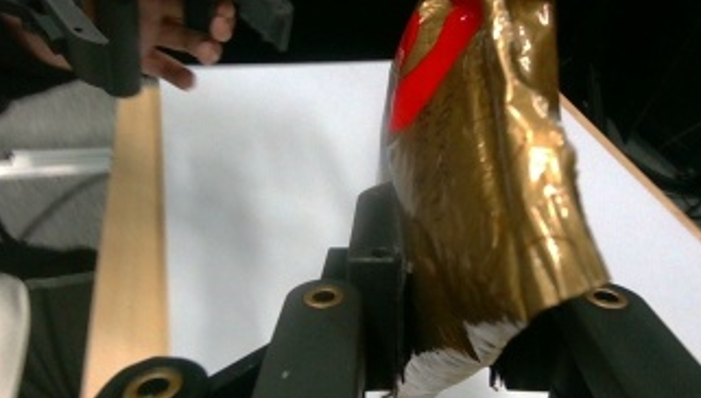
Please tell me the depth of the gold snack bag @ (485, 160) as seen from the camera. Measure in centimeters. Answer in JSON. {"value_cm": 6.3}
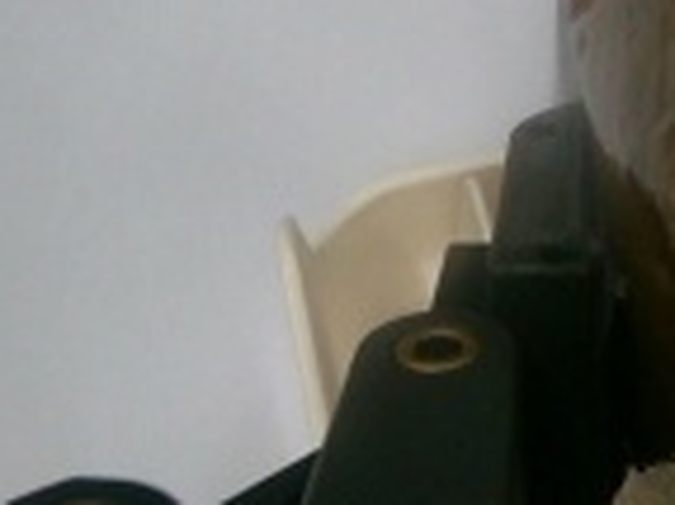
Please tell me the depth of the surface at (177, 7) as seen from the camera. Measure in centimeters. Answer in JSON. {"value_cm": 30.1}
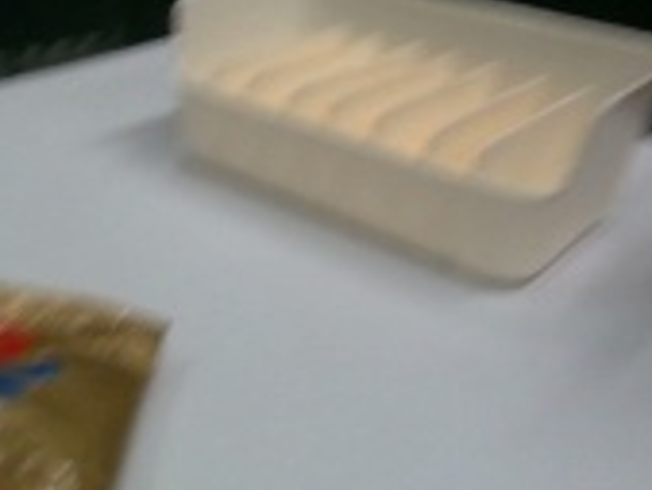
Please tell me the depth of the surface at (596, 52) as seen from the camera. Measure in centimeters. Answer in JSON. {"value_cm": 45.7}
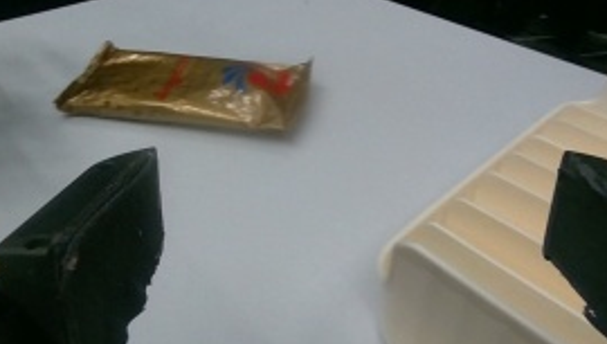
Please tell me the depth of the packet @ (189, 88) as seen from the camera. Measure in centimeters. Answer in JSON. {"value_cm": 38.8}
